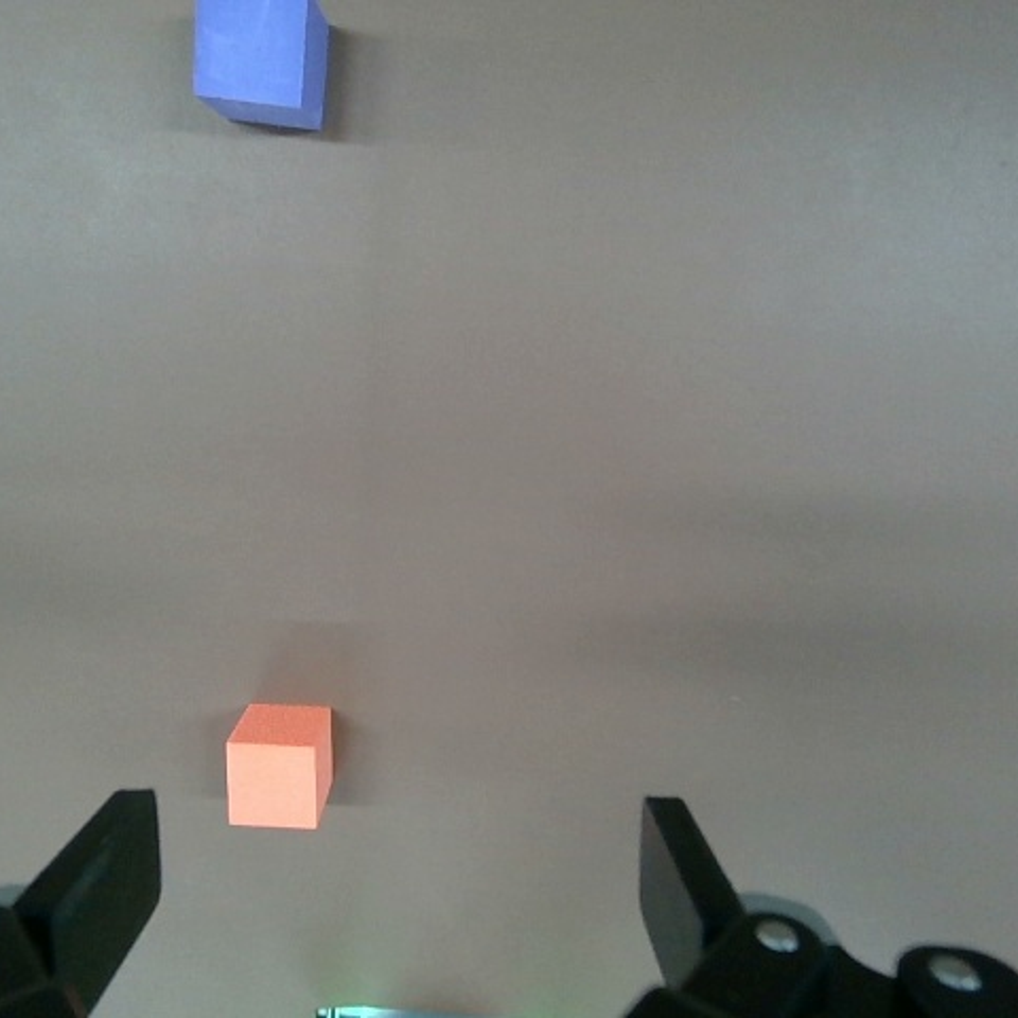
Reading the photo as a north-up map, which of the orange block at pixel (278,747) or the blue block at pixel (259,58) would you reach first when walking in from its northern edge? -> the blue block
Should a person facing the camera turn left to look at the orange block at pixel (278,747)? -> no
